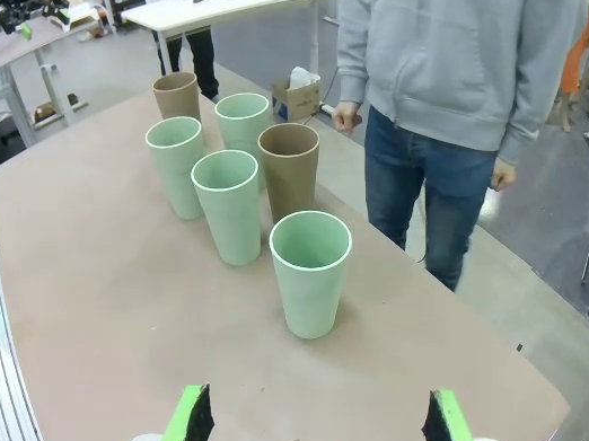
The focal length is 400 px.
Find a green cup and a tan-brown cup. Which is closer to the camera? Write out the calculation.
Green cup: pixel (310, 241), depth ≈ 48.5 cm
Tan-brown cup: pixel (175, 89), depth ≈ 68.1 cm
Compare the depths: 48.5 < 68.1
Closer: green cup
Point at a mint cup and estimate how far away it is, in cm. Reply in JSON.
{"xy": [243, 114], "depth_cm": 65.8}
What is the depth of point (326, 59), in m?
3.31
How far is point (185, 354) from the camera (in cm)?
53.1
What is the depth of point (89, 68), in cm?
359.5
